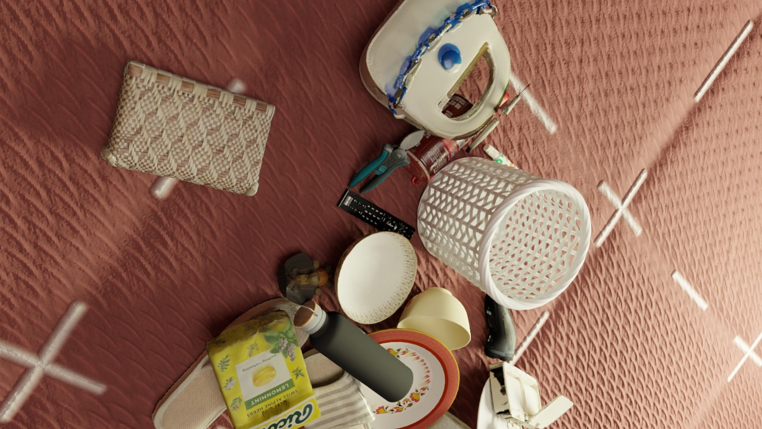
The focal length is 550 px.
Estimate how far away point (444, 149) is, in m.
0.848
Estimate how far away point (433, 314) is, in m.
0.854
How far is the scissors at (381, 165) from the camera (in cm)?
76.9
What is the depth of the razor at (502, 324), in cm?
97.6
